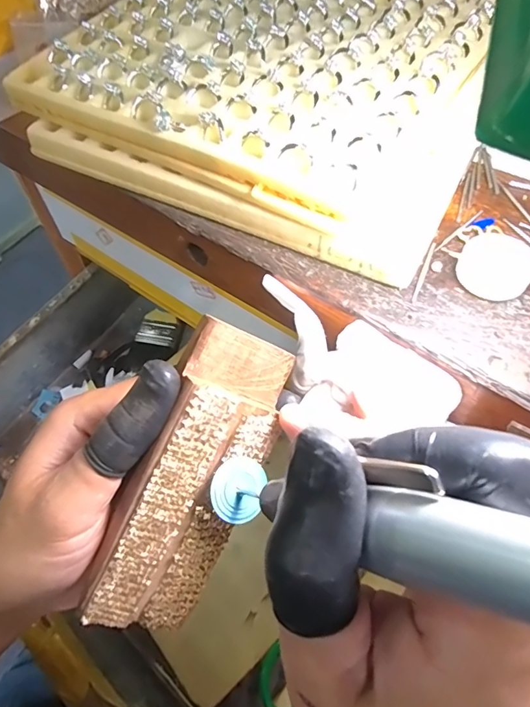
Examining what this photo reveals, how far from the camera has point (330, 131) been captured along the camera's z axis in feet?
0.743

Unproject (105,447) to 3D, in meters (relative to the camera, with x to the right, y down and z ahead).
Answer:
(-0.062, 0.036, 0.174)

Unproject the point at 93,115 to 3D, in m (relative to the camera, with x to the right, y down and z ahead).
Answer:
(-0.103, -0.143, 0.257)

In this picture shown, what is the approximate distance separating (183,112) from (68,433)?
0.606ft

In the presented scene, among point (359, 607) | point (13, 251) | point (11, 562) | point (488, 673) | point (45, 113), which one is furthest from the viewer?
point (13, 251)

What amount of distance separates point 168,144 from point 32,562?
0.207 meters

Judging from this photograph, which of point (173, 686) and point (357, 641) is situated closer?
point (357, 641)

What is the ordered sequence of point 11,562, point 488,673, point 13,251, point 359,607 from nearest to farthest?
point 488,673, point 359,607, point 11,562, point 13,251

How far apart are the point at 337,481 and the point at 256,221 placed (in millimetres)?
163

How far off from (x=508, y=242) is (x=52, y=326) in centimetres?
41.6

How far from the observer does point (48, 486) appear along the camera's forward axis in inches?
6.89

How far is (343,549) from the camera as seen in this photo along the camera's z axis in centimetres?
10.6

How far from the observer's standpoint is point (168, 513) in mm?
181

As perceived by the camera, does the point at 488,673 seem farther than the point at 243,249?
No

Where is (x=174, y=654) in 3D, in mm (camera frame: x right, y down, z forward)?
(-71, 235, 361)

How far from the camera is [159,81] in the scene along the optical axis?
26.3 centimetres

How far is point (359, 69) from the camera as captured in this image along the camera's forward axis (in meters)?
0.262

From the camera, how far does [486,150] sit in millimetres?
271

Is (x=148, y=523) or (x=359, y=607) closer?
(x=359, y=607)

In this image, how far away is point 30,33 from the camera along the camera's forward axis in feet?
1.074

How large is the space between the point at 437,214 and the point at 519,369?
96 mm

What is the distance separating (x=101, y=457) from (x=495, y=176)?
260 millimetres

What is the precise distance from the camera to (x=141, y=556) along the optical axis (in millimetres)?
182
